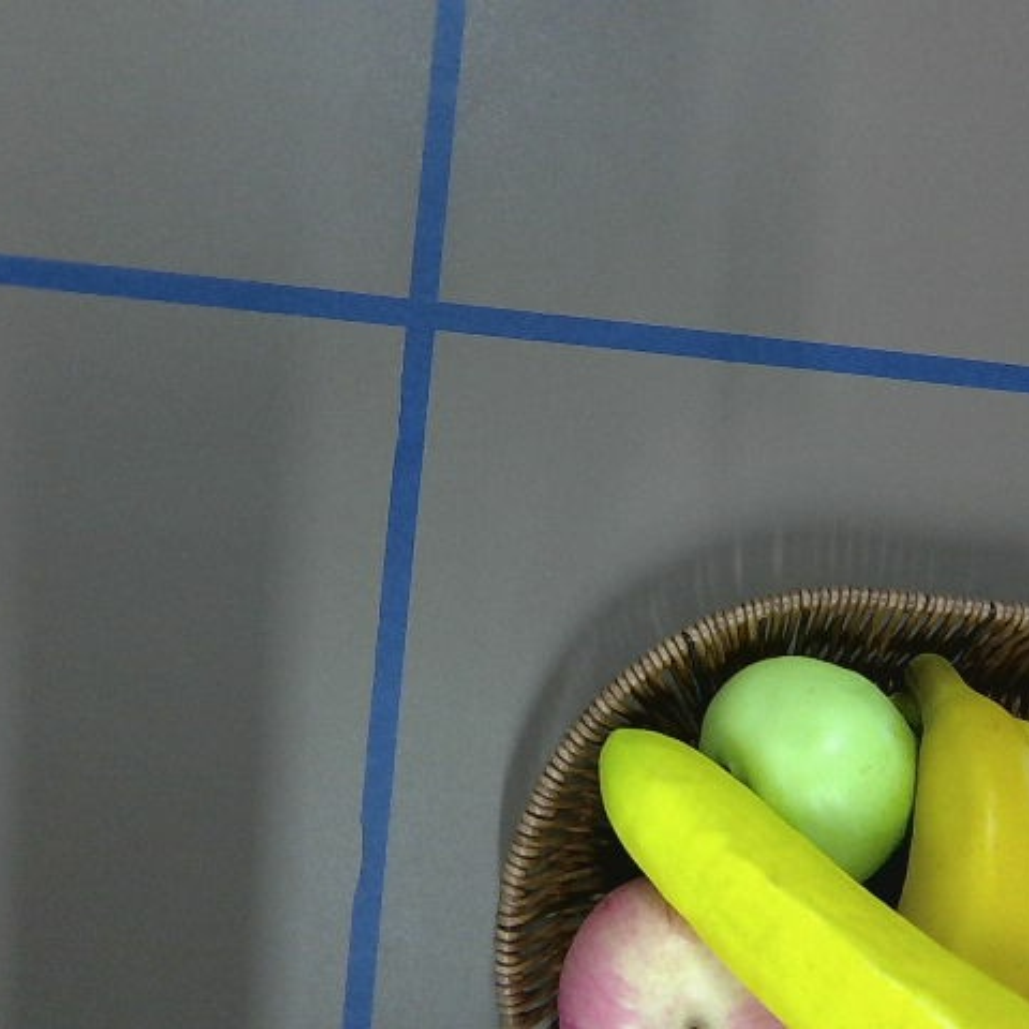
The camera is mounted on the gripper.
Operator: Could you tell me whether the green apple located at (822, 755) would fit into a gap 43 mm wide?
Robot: nope
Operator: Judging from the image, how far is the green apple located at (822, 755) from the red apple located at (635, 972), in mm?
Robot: 83
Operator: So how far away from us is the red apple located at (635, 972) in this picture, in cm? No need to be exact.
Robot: 28
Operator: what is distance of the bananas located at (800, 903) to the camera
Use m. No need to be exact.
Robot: 0.26
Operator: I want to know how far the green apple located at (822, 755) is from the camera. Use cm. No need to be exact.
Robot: 29
